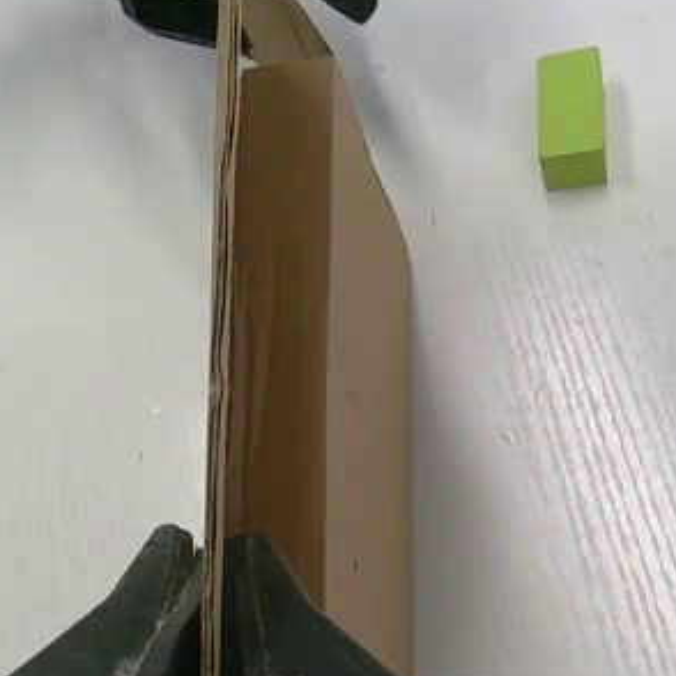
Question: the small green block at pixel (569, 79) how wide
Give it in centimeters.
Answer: 2.5 cm

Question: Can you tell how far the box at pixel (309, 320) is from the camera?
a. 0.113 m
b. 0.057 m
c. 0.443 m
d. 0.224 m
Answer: d. 0.224 m

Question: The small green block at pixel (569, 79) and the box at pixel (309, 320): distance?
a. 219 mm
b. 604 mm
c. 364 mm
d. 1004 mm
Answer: a. 219 mm

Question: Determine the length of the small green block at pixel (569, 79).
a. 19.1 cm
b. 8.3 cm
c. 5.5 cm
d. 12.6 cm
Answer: c. 5.5 cm

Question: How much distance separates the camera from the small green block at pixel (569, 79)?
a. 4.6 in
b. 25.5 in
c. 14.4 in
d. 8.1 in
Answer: c. 14.4 in

